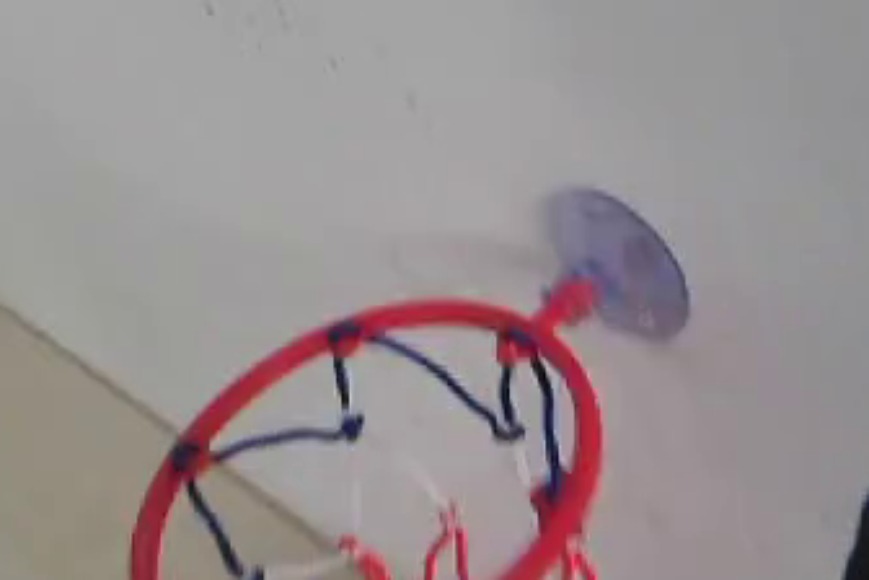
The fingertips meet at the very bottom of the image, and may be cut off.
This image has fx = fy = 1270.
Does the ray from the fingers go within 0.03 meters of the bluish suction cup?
no
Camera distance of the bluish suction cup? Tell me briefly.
Roughly 0.275 meters from the viewpoint.
